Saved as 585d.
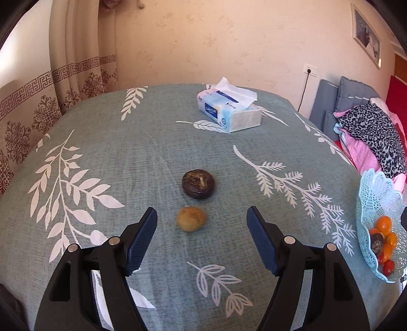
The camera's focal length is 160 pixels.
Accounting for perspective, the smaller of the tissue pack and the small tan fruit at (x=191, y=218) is the small tan fruit.
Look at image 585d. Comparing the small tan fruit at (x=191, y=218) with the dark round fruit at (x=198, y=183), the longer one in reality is the dark round fruit.
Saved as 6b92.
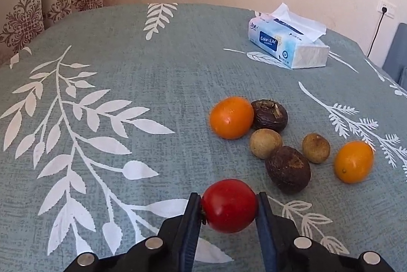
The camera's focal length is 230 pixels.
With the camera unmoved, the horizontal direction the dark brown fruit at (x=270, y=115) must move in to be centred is left.
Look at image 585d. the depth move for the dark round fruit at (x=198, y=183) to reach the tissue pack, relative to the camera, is farther
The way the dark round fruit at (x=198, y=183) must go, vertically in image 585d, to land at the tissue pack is up.
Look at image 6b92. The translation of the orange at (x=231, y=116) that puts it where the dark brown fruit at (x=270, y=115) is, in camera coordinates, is 1.5 in to the right, 0.1 in up and 0.7 in forward.
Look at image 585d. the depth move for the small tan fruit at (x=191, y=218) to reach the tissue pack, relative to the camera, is farther
